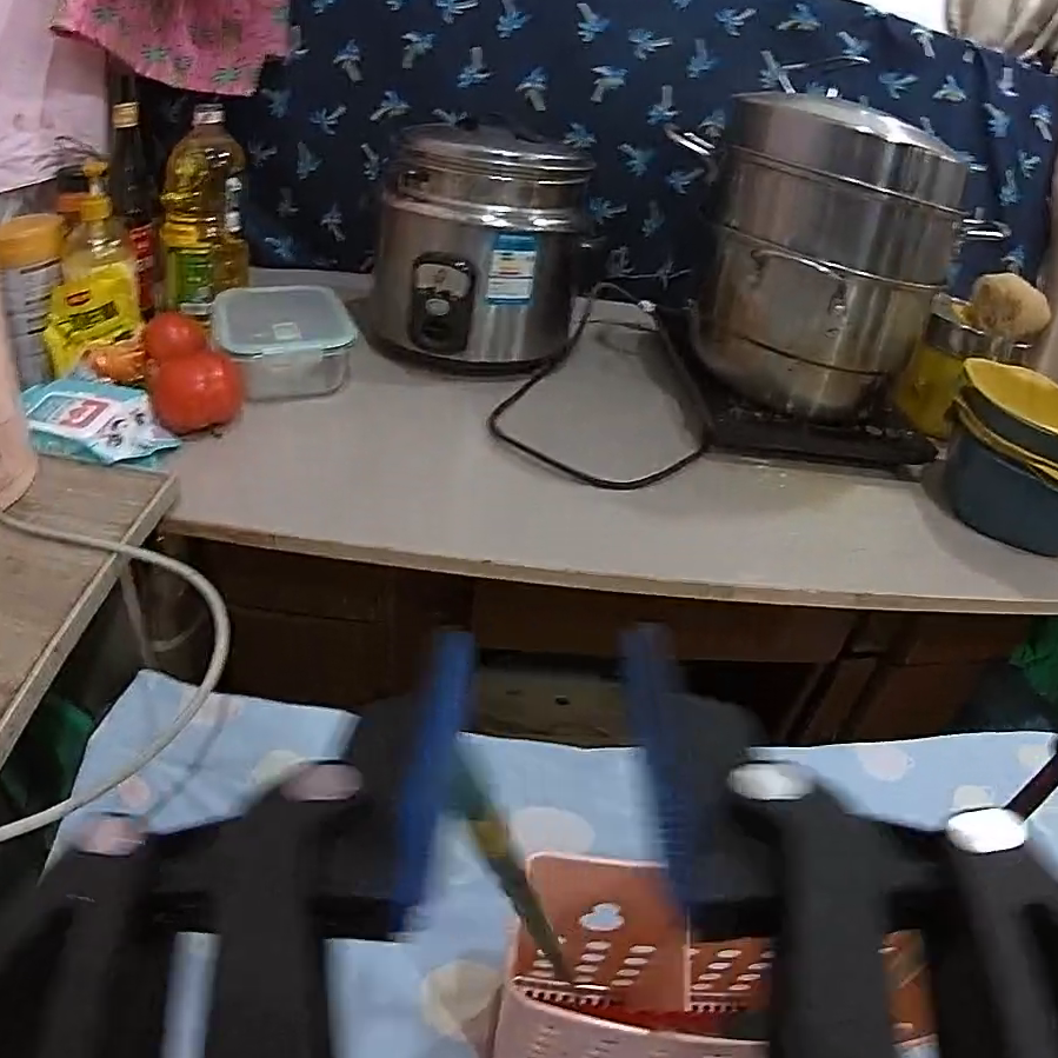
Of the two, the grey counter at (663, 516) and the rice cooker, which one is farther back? It would be the rice cooker.
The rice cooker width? It measures about 22.4 centimeters.
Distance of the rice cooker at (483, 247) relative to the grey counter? Around 32.7 centimeters.
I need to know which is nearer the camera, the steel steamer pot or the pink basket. The pink basket.
